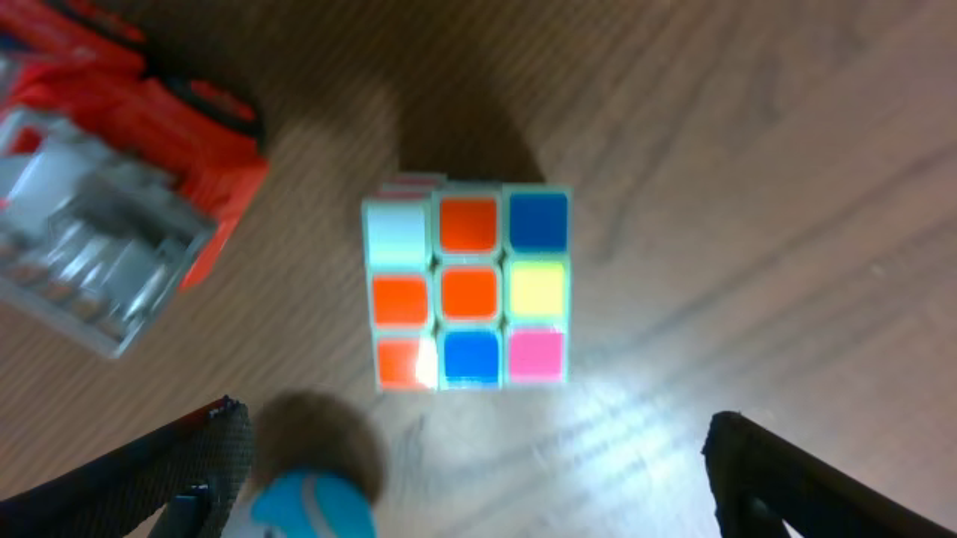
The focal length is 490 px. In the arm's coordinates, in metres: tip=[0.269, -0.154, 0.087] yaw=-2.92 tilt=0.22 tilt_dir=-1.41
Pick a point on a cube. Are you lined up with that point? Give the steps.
Cube: pixel (467, 289)
Spot straight below the gripper: (472, 360)
Error right in the picture ≈ -0.001 m
Error up in the picture ≈ 0.021 m
Picture right, in the arm's axes = (cos(yaw), sin(yaw)) = (cos(-2.92), sin(-2.92)) = (-0.976, -0.220)
Picture up, in the arm's axes = (-sin(yaw), cos(yaw)) = (0.220, -0.976)
Move = error right × picture right + error up × picture up = -0.001 × (-0.976, -0.220) + 0.021 × (0.220, -0.976) = (0.006, -0.020) m
Goal = tip + move = (0.269, -0.154) + (0.006, -0.020) = (0.275, -0.174) m
Length of the move = √(0.006² + (-0.020)²) = 0.021 m
Lined up (within 0.02 m)? 0.021 ≥ 0.02, so no
